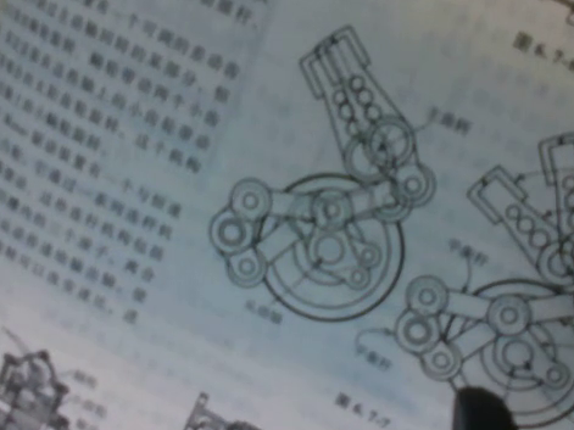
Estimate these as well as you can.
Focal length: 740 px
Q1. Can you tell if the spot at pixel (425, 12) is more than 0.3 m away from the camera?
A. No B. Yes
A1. A

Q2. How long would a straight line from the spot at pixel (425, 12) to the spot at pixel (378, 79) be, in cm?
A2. 1.4 cm

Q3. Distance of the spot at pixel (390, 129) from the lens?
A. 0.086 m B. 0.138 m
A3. B

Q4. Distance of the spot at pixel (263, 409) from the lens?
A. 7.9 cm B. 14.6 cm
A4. B

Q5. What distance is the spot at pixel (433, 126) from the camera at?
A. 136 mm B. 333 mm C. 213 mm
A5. A

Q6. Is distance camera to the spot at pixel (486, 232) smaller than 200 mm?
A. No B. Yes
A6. B

